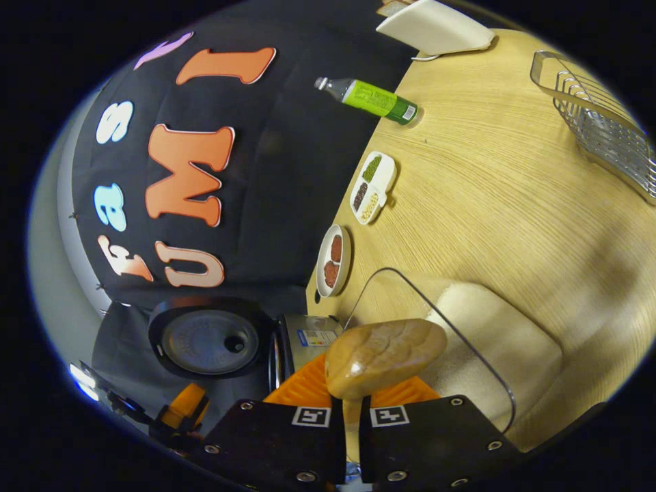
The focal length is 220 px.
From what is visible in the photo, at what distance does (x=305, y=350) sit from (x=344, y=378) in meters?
0.198

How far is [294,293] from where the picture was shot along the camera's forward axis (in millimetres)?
997

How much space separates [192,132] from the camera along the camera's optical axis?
462 millimetres

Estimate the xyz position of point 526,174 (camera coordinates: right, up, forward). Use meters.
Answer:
(0.182, 0.079, 0.130)

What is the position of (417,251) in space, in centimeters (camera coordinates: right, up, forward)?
(12.3, -0.9, 28.2)

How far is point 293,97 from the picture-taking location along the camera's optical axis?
0.452 m

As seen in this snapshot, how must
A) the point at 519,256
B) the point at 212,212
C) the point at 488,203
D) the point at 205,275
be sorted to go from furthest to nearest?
1. the point at 205,275
2. the point at 212,212
3. the point at 488,203
4. the point at 519,256

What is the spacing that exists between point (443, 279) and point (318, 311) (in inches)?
20.40

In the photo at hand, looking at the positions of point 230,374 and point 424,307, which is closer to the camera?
point 424,307

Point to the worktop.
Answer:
(524, 191)

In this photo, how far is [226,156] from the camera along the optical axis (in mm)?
537

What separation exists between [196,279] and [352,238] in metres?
0.717

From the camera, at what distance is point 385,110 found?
0.984 ft

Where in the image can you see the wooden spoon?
[384, 357]

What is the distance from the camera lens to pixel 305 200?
68.2 cm

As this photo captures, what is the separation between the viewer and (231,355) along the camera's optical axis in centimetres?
36.5

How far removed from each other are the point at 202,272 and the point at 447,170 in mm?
910

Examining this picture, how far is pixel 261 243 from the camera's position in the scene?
77.3cm
